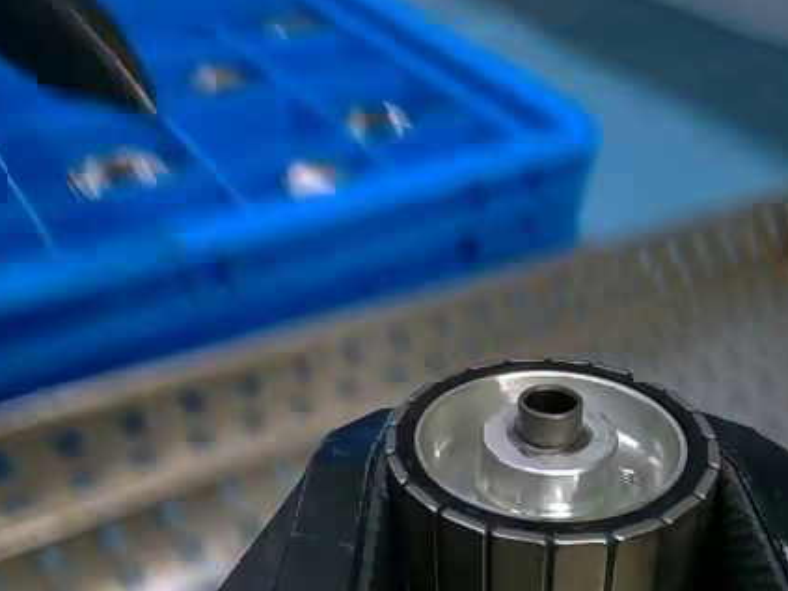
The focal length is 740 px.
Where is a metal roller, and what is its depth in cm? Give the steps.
Pixel: (552, 483)
Endpoints: (399, 525), (699, 525)
Size in pixels = 699 - 399 = 300 px
Real size: about 3.0 cm
Distance = focal length * real size / size in pixels = 740 * 3.0 / 300 = 7.4 cm
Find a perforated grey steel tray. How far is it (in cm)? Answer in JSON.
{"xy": [51, 537], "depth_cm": 18.3}
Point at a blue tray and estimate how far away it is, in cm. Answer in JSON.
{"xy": [436, 202], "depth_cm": 23.0}
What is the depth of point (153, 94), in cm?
15.9
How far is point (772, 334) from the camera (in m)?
0.293
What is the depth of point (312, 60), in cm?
35.8
